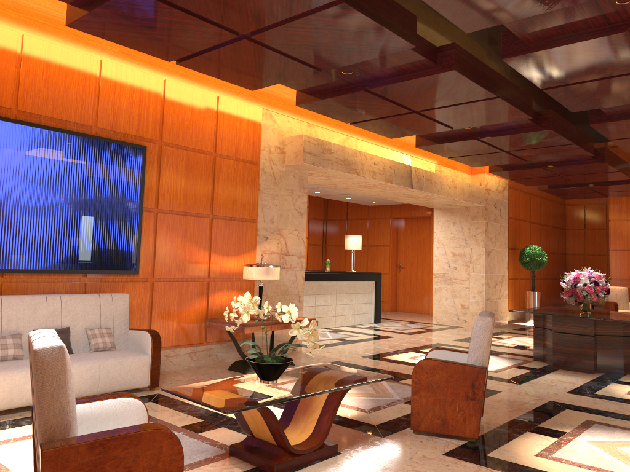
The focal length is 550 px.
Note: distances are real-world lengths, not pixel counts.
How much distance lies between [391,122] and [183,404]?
4512 millimetres

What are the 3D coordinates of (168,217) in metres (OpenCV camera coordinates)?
(-1.73, 0.04, 6.44)

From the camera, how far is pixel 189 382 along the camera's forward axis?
5847 millimetres

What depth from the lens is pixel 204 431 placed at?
4.22 m

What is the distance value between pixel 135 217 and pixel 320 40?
2.86 m

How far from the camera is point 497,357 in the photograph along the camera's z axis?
820cm

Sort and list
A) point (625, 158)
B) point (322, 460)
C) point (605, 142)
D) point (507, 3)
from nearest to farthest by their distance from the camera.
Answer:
point (322, 460) → point (507, 3) → point (605, 142) → point (625, 158)

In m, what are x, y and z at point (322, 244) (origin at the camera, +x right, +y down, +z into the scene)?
(0.22, 0.96, 17.11)

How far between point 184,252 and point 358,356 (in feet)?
9.80

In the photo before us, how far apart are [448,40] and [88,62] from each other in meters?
4.25

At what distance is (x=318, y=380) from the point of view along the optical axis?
154 inches

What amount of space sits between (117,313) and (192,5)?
316 centimetres

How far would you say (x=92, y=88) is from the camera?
228 inches

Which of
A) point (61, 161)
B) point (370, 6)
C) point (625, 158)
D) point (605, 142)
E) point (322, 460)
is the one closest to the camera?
point (322, 460)

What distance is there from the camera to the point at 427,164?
11.2 m

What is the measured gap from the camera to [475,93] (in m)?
6.13

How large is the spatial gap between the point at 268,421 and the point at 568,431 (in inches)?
105

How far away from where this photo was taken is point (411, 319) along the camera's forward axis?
13.6 metres

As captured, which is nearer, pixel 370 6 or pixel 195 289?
pixel 370 6

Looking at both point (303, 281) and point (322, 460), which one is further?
point (303, 281)

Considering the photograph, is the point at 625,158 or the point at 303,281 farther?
the point at 625,158

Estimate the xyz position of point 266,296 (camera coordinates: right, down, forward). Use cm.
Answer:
(-68, 116, 766)

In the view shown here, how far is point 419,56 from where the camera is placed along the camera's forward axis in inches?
210
